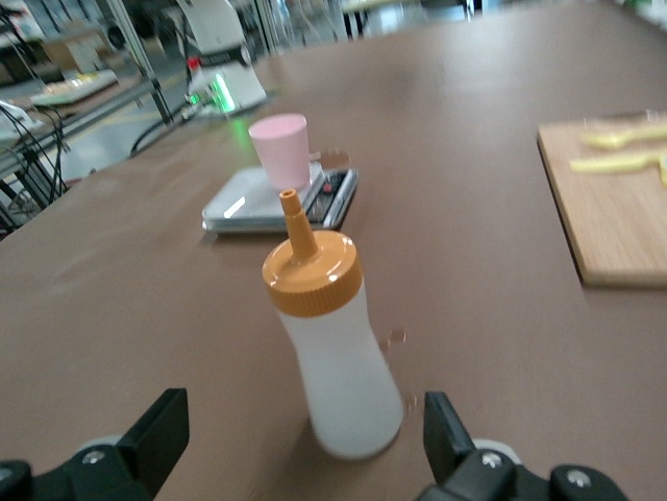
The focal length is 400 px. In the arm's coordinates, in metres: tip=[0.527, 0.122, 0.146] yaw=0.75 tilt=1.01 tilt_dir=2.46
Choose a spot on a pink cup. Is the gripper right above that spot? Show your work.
Pink cup: pixel (278, 136)
Going straight down, the gripper lands: below the image
Gap right in the image ≈ -0.064 m
Gap up in the image ≈ 0.385 m
Image right, in the arm's axes = (cos(yaw), sin(yaw)) = (cos(0.75), sin(0.75)) = (0.732, 0.682)
Image up, in the arm's axes = (-sin(yaw), cos(yaw)) = (-0.682, 0.732)
Move = gap right × image right + gap up × image up = -0.064 × (0.732, 0.682) + 0.385 × (-0.682, 0.732) = (-0.309, 0.238) m
New position = tip + move = (0.527, 0.122) + (-0.309, 0.238) = (0.218, 0.360) m
Distance to move = √((-0.309)² + 0.238²) = 0.390 m
Lined up (within 0.02 m)? 0.390 ≥ 0.02, so no
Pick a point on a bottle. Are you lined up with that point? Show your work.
Bottle: pixel (314, 276)
Going straight down, the gripper lands: below the image
Gap right in the image ≈ 0.004 m
Gap up in the image ≈ 0.061 m
Image right, in the arm's axes = (cos(yaw), sin(yaw)) = (cos(0.75), sin(0.75)) = (0.732, 0.682)
Image up, in the arm's axes = (-sin(yaw), cos(yaw)) = (-0.682, 0.732)
Move = gap right × image right + gap up × image up = 0.004 × (0.732, 0.682) + 0.061 × (-0.682, 0.732) = (-0.039, 0.047) m
New position = tip + move = (0.527, 0.122) + (-0.039, 0.047) = (0.488, 0.169) m
Distance to move = √((-0.039)² + 0.047²) = 0.061 m
Lined up (within 0.02 m)? 0.061 ≥ 0.02, so no
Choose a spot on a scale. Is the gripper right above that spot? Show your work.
Scale: pixel (246, 206)
Going straight down, the gripper lands: below the image
Gap right in the image ≈ -0.136 m
Gap up in the image ≈ 0.377 m
Image right, in the arm's axes = (cos(yaw), sin(yaw)) = (cos(0.75), sin(0.75)) = (0.732, 0.682)
Image up, in the arm's axes = (-sin(yaw), cos(yaw)) = (-0.682, 0.732)
Move = gap right × image right + gap up × image up = -0.136 × (0.732, 0.682) + 0.377 × (-0.682, 0.732) = (-0.357, 0.183) m
New position = tip + move = (0.527, 0.122) + (-0.357, 0.183) = (0.170, 0.305) m
Distance to move = √((-0.357)² + 0.183²) = 0.401 m
Lined up (within 0.02 m)? 0.401 ≥ 0.02, so no
